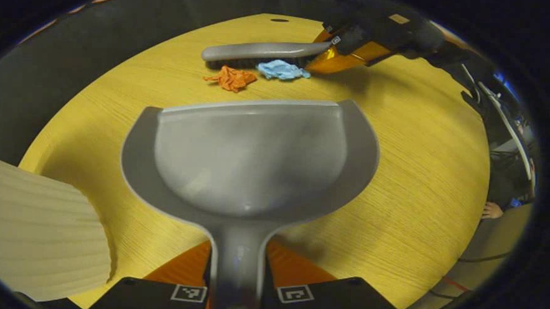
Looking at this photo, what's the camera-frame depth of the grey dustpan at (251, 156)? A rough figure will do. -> ~18 cm
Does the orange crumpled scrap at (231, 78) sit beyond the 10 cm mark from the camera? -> Yes
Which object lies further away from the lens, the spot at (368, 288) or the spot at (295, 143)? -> The spot at (295, 143)
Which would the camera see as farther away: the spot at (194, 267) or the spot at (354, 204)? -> The spot at (354, 204)
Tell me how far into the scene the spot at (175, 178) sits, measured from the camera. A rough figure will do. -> ~16 cm
